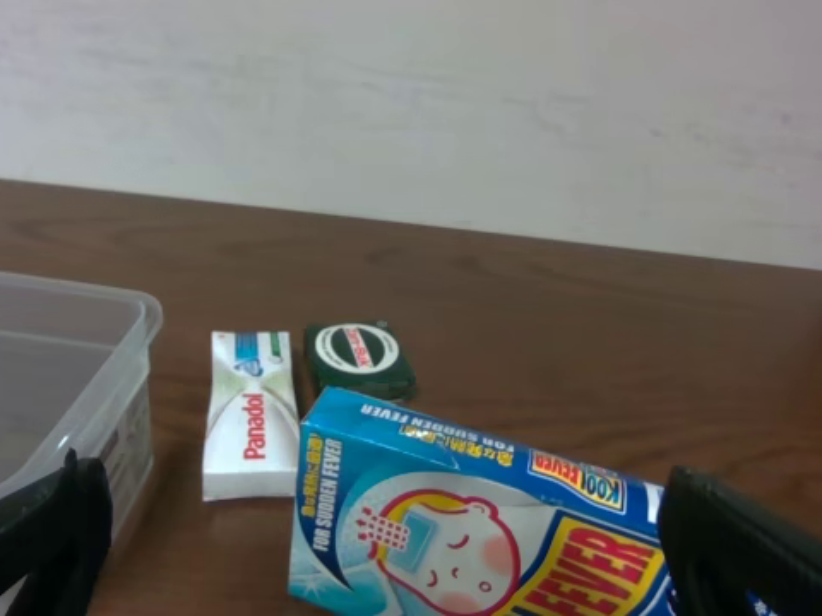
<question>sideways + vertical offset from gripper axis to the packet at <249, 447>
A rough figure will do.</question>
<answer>7 centimeters left; 11 centimeters down.</answer>
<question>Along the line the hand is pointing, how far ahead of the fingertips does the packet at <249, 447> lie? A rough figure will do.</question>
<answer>16 centimeters.</answer>
